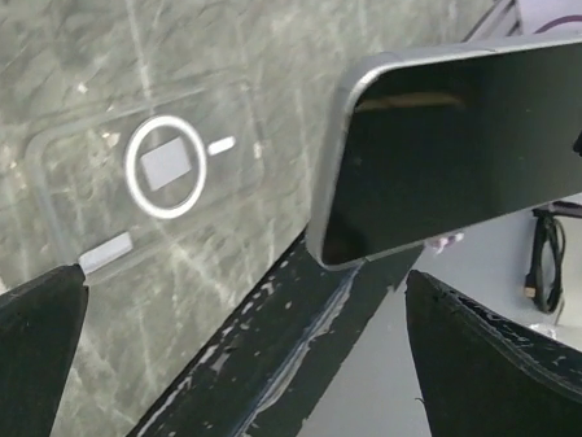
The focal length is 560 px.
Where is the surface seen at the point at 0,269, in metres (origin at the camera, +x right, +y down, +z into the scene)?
(-0.127, 0.022, 0.237)

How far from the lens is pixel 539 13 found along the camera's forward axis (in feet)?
2.265

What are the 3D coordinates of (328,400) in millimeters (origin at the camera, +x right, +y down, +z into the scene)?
(29, 140, 435)

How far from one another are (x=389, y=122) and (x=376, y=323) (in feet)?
1.160

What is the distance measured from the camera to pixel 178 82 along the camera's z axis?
305 millimetres

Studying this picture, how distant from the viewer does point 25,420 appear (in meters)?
0.112

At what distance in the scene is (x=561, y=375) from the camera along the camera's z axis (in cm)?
8.1

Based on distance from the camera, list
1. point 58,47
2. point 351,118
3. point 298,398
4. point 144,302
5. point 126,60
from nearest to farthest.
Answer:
point 351,118, point 58,47, point 126,60, point 144,302, point 298,398

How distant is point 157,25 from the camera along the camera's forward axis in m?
0.291

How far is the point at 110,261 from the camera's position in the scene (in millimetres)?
280

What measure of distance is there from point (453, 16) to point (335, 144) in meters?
0.477

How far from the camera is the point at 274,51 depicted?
1.191 feet

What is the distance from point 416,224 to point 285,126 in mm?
205

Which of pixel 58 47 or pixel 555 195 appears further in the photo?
pixel 58 47

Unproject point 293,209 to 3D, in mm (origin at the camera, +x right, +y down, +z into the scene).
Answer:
(1, -6, 392)

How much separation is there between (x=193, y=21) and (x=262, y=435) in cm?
26.6

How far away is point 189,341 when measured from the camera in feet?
1.072

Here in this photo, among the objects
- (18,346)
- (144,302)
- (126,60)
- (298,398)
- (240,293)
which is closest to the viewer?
(18,346)

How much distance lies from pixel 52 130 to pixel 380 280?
0.312 m

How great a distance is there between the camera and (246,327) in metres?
0.362

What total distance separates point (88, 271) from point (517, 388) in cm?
22.9

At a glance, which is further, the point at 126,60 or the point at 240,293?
the point at 240,293

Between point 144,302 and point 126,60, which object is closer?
point 126,60
